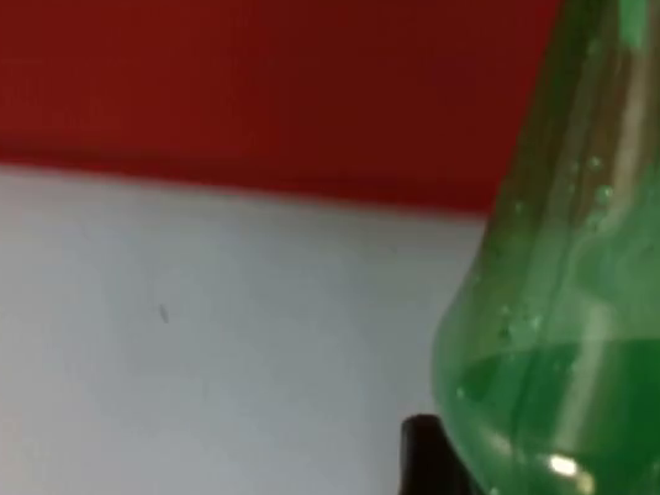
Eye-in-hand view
Relative to the camera, the tray at (231, 61) sits at a depth of 25.1 cm.
From where the picture was taken, the spot at (151, 24) is about 25.1 cm away.
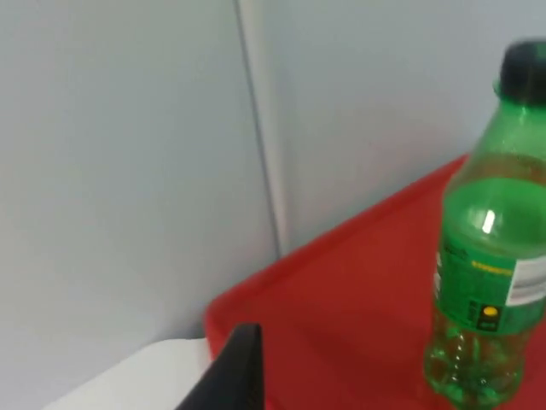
Relative to the camera, the tray at (341, 298) sits at a depth of 43.6 cm.
From where the picture was taken, the spot at (35, 384) is about 36.7 cm away.
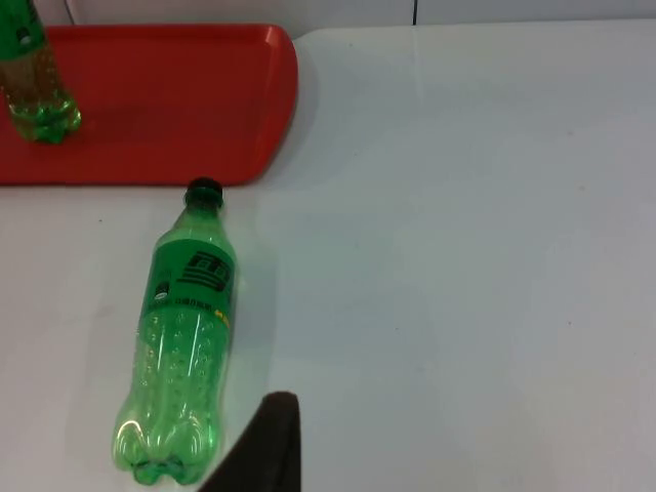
Relative to the camera, the tray at (173, 104) sits at a depth of 64.8 cm.
From where the picture was taken, the spot at (592, 258) is about 50.6 cm away.
